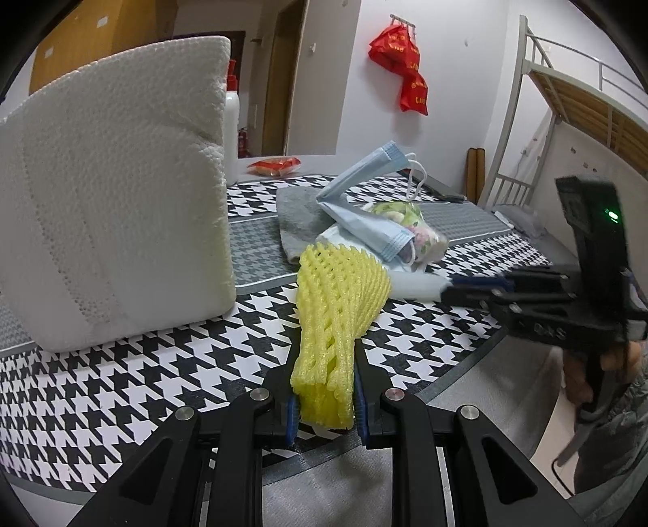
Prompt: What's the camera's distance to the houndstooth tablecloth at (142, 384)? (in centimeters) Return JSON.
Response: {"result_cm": 10.9}

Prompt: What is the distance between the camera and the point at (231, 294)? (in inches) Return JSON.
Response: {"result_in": 6.0}

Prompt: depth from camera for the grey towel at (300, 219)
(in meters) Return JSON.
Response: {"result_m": 0.227}

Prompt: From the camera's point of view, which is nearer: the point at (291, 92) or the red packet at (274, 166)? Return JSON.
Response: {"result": "red packet at (274, 166)"}

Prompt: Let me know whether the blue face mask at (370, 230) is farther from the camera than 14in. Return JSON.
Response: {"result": false}

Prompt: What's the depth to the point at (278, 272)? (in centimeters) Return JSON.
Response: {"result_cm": 20.1}

